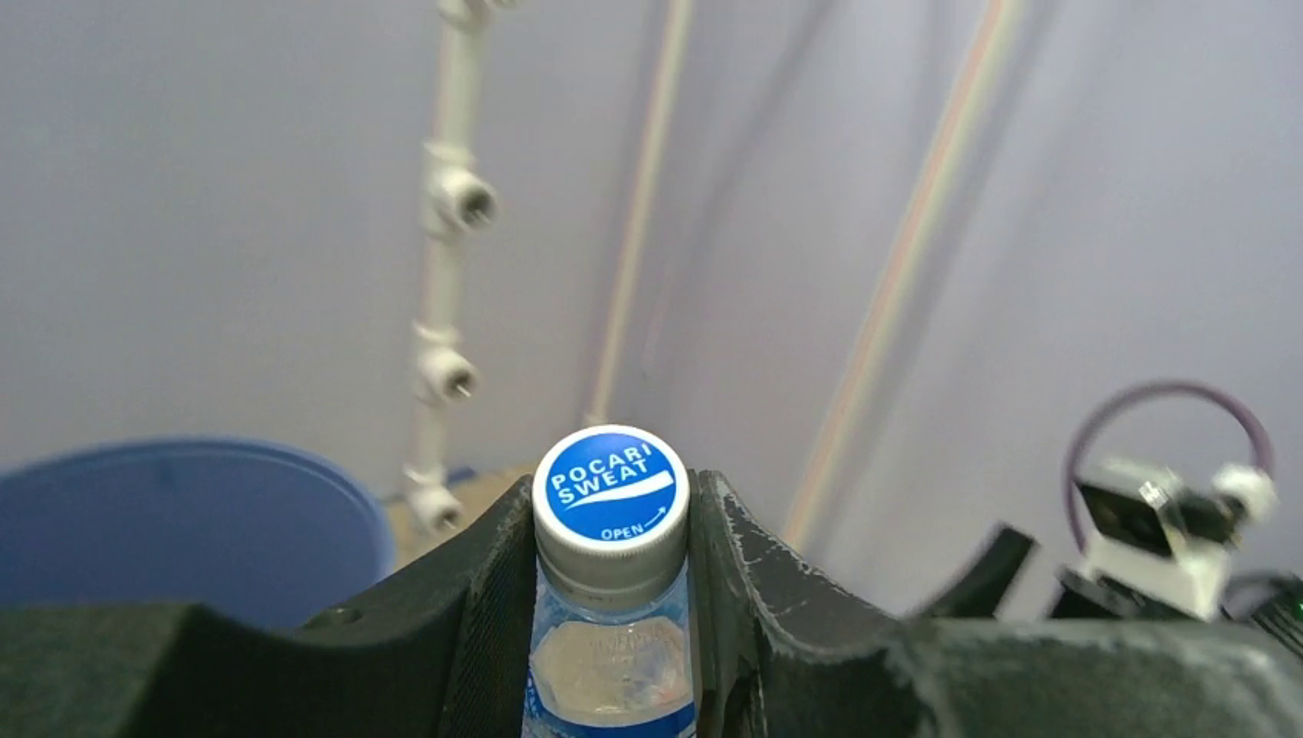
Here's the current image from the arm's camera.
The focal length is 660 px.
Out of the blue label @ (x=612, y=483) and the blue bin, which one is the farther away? Of the pair the blue label @ (x=612, y=483) and the blue bin, the one farther out is the blue bin.
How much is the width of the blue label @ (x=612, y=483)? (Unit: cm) The blue label @ (x=612, y=483) is approximately 2.3 cm in width.
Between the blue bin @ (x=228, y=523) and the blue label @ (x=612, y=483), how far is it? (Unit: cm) Straight-line distance, the blue label @ (x=612, y=483) to the blue bin @ (x=228, y=523): 45.6 cm.
